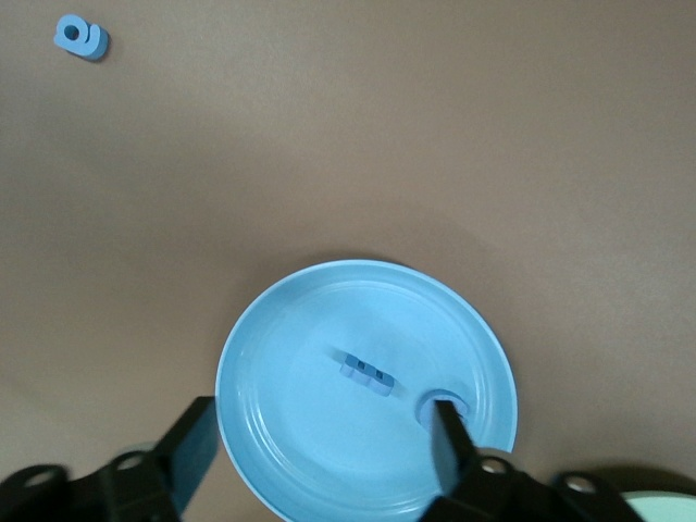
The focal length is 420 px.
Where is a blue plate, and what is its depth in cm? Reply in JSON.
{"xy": [253, 457], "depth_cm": 29.8}
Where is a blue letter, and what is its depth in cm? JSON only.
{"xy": [365, 371], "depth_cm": 28.5}
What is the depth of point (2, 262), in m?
0.325
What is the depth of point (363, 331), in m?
0.289
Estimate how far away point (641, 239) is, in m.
0.262
